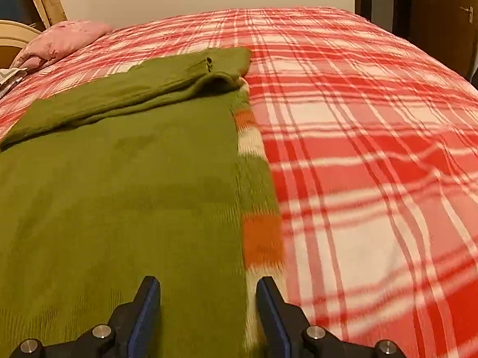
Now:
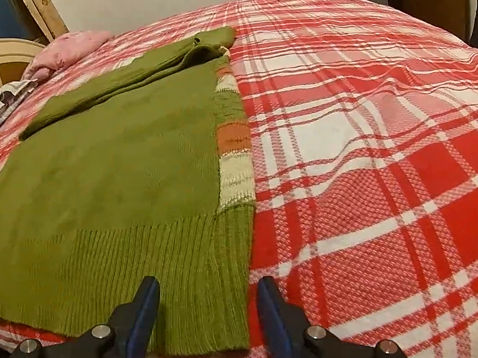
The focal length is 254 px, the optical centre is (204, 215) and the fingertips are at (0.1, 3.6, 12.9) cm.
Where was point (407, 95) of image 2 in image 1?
[450, 195]
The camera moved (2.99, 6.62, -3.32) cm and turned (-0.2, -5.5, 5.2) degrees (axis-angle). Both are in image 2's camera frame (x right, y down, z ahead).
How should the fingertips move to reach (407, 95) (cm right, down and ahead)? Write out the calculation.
In image 1: (450, 195)
Lens distortion: too large to triangulate
Depth by eye ≈ 14.0 cm
Right of the camera ≈ 16.6 cm
Down from the camera ≈ -9.9 cm
From the fingertips = (right, down, depth) − fingertips = (16.6, -9.9, 14.0) − (0.1, 3.6, 12.9) = (16.5, -13.5, 1.1) cm
Would the fingertips close on that exact spot? no
